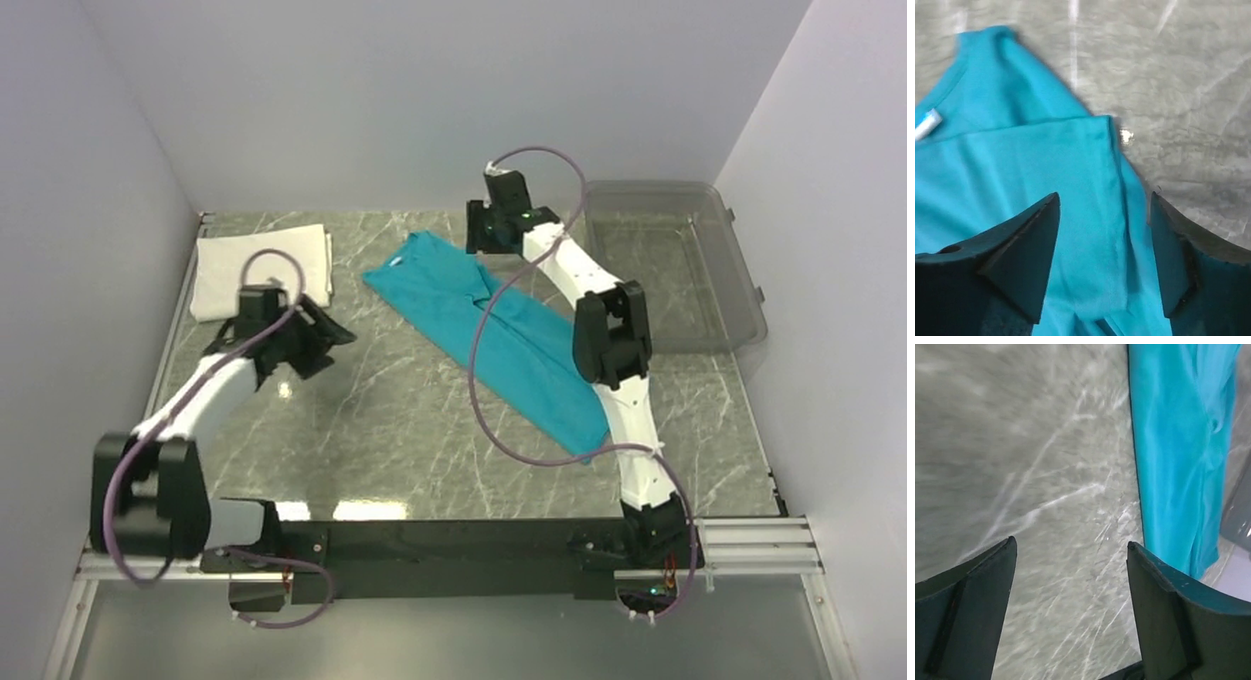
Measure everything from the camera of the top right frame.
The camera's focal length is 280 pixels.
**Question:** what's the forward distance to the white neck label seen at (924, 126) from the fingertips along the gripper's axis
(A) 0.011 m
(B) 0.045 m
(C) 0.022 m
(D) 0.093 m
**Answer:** D

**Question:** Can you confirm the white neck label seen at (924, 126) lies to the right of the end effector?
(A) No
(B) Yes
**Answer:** A

